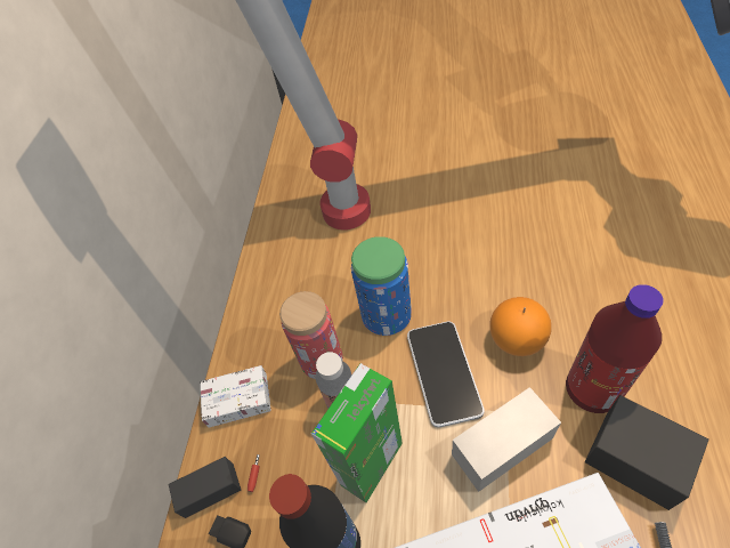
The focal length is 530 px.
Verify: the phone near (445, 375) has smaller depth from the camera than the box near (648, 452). No.
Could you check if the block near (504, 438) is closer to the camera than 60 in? Yes.
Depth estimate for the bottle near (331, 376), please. Roughly 23.9 in.
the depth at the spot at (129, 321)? Roughly 37.6 in.
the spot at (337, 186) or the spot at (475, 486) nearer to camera The spot at (475, 486).
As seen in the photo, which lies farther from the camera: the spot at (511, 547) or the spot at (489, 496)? The spot at (489, 496).
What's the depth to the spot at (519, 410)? Roughly 23.9 in.
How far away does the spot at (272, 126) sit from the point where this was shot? Roughly 69.1 in.
